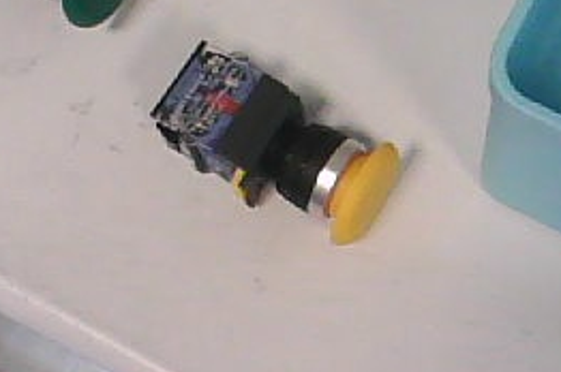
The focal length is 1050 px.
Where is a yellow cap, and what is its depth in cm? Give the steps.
Pixel: (369, 176)
Endpoints: (335, 243), (385, 143)
Size in the image = √((385 - 335)² + (243 - 143)²) = 112 px
Physical size ≈ 3.6 cm
Depth = focal length × physical size / size in the image = 1050 × 3.6 / 112 = 33.8 cm
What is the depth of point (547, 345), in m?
0.36
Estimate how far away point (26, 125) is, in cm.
37.2
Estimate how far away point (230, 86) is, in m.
0.35
